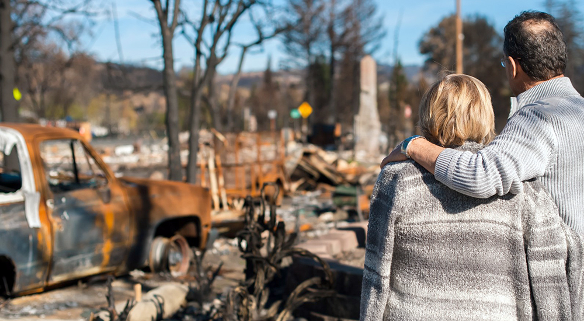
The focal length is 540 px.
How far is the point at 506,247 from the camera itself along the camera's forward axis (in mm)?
1823

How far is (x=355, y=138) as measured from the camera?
28.6 metres

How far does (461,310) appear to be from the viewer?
1.81m

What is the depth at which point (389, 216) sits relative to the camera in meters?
1.87

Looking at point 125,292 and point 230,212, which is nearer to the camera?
point 125,292

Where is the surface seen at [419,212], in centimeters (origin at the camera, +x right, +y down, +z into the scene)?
(43, 18, 184)

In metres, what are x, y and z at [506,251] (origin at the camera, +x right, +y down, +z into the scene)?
(0.72, 0.31, 1.82)

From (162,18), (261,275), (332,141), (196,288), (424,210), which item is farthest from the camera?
(332,141)

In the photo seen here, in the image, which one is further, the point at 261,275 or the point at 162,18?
the point at 162,18

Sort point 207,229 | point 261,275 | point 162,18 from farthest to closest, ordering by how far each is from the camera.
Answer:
1. point 162,18
2. point 207,229
3. point 261,275

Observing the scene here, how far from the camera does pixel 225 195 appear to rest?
1073cm

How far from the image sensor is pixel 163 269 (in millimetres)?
6254

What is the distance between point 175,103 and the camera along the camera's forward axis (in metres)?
8.98

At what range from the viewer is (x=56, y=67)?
2392 centimetres

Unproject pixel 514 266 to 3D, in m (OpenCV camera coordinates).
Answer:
(0.75, 0.36, 1.83)

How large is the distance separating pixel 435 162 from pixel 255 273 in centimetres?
251

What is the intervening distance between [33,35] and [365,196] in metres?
10.4

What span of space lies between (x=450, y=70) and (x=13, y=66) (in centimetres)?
902

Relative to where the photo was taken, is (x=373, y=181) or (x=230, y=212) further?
(x=373, y=181)

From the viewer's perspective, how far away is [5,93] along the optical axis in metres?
9.02

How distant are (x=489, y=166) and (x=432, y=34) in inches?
2409

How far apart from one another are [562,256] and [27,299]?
16.1 feet

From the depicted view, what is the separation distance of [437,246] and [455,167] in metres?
0.27
